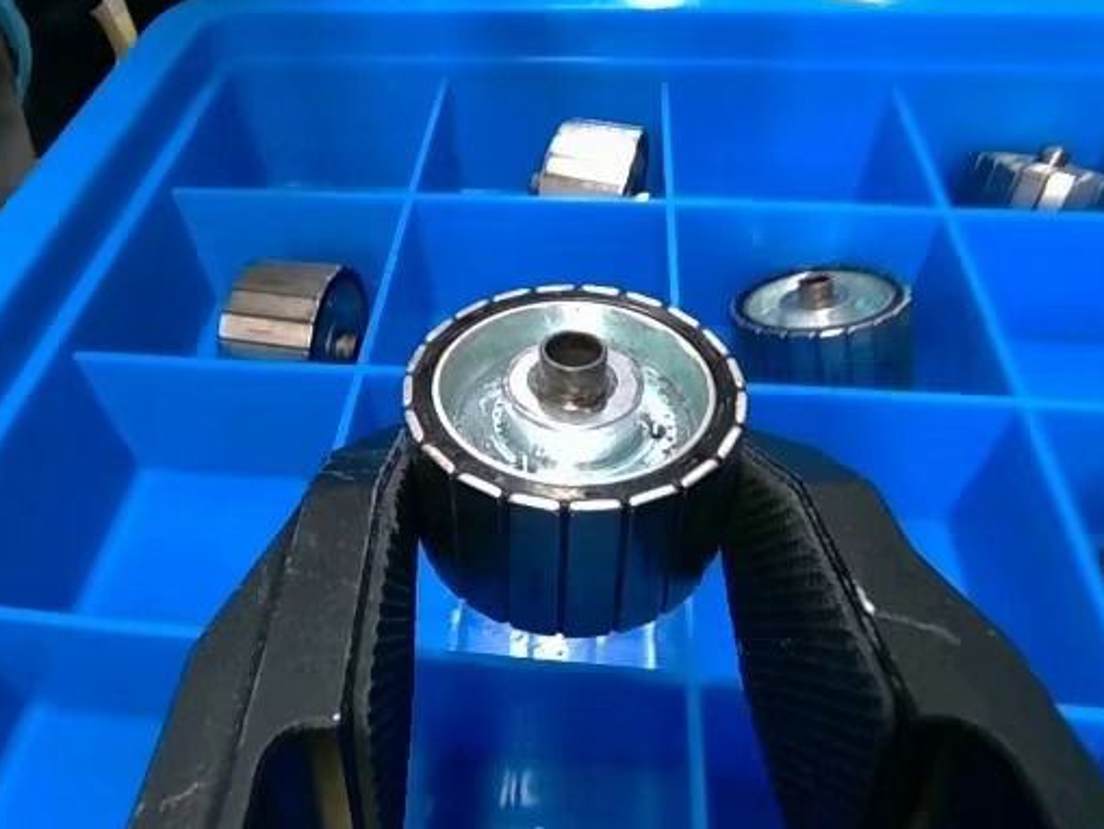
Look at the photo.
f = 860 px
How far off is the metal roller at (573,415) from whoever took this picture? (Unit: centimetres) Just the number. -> 8.3
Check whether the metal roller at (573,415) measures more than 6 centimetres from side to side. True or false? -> False.
